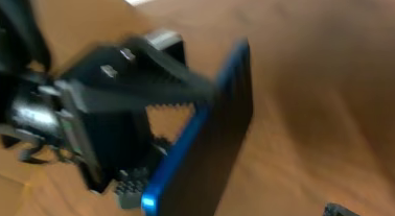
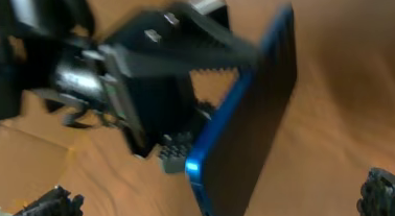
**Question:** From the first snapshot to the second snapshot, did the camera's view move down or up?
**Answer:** down

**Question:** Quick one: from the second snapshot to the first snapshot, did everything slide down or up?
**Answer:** down

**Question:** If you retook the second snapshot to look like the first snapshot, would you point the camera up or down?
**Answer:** up

